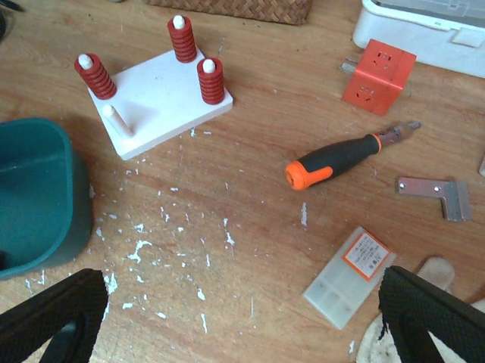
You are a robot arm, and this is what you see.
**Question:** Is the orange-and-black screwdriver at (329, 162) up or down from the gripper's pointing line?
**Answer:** down

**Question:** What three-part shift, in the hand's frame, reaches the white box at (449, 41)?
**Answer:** right: 0.257 metres, then up: 0.063 metres, then forward: 0.342 metres

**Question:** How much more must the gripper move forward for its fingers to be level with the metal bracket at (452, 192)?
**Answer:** 0.226 metres

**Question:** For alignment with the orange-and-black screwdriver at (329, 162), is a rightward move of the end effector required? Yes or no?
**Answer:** yes

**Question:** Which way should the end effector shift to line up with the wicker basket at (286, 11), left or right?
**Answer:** right

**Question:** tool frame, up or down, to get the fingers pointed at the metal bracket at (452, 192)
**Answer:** down

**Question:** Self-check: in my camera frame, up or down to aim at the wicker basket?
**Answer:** up

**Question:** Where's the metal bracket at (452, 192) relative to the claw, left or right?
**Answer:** right

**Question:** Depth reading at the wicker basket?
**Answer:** 0.410 metres

